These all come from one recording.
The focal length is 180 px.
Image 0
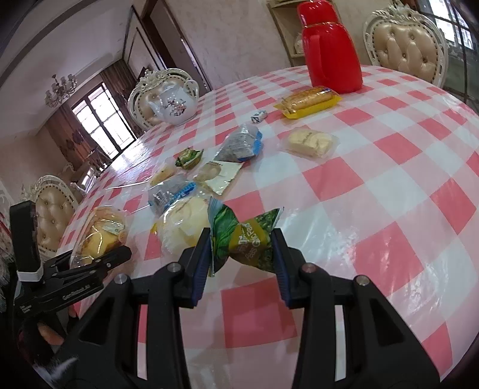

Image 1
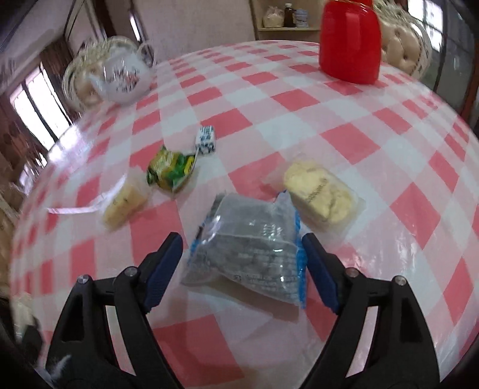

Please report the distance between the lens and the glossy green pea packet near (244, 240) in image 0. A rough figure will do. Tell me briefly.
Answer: Close to 113 millimetres.
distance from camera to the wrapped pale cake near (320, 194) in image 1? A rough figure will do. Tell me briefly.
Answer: Close to 130 millimetres.
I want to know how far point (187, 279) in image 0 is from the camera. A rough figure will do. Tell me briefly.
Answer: 73 millimetres from the camera.
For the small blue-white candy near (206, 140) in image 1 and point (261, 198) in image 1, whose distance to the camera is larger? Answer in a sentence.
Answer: The small blue-white candy near (206, 140) in image 1 is more distant.
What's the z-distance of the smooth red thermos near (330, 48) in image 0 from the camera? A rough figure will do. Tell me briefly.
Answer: About 258 millimetres from the camera.
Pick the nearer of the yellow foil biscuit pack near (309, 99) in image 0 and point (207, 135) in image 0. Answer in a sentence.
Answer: The yellow foil biscuit pack near (309, 99) in image 0 is nearer.
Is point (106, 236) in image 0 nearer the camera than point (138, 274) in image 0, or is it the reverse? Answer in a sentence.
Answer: Point (106, 236) in image 0 is closer.
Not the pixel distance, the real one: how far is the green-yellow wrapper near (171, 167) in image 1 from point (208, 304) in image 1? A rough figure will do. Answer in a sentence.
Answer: They're about 123 millimetres apart.
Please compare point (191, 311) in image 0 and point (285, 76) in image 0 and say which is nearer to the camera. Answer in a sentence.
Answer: Point (191, 311) in image 0 is in front.
